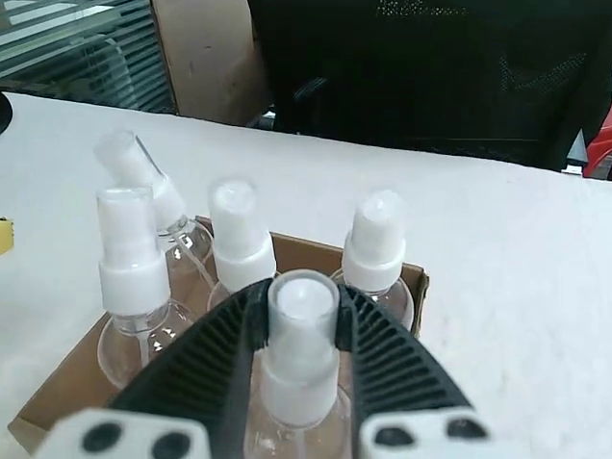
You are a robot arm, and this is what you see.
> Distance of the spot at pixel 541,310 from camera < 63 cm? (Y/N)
Y.
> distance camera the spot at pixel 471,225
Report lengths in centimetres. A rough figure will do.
36 cm.
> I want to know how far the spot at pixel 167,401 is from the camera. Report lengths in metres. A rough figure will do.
0.09 m.
